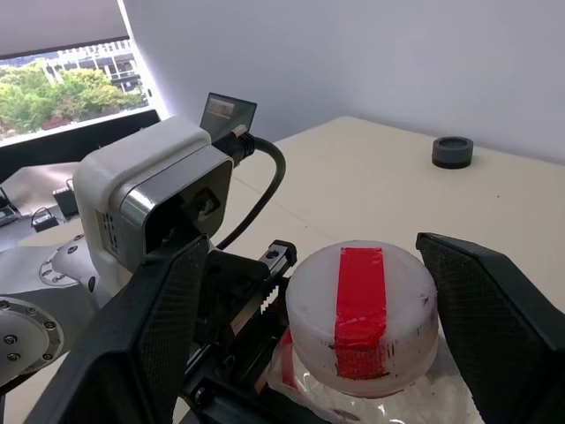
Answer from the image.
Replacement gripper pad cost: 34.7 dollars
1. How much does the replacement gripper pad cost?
34.7 dollars
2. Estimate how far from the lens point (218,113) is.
I'd say 34.3 inches.
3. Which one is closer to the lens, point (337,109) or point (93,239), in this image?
Point (93,239) is closer to the camera.
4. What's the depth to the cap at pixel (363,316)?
About 2.9 inches.
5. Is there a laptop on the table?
No, there isn't.
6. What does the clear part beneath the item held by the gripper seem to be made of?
Clear plastic
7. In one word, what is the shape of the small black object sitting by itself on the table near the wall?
Cylindrical
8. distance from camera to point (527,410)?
It's about 2.5 inches away.
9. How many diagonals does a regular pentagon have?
A regular pentagon has five diagonals.
